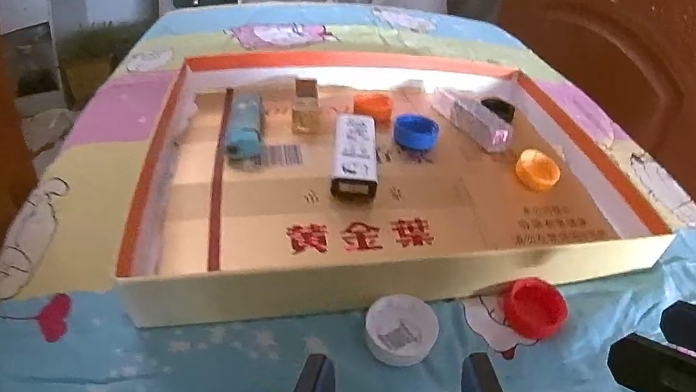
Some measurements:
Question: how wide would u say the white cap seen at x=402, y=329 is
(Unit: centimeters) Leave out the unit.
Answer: 3.1

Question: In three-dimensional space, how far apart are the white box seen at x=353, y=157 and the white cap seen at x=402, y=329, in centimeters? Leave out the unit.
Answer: 10.8

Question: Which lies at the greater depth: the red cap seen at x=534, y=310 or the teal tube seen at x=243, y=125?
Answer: teal tube

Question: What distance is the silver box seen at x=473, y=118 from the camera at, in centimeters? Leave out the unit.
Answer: 29.5

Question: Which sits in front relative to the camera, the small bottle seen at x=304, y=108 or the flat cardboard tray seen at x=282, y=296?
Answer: flat cardboard tray

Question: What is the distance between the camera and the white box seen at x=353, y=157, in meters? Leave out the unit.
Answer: 0.234

